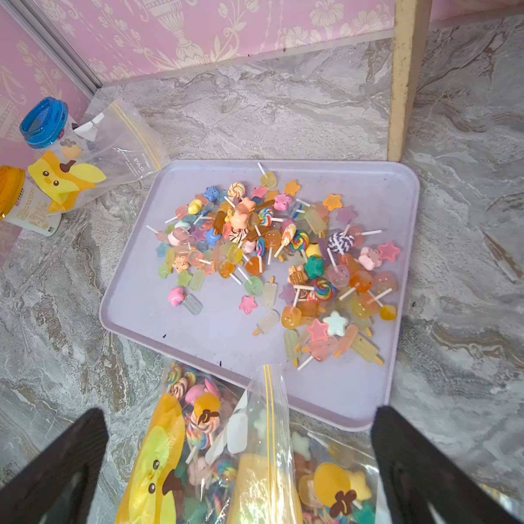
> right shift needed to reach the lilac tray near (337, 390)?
Yes
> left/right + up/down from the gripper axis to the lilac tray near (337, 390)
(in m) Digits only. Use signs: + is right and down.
0.098, 0.146
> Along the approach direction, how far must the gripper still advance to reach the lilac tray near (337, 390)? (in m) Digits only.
0.139
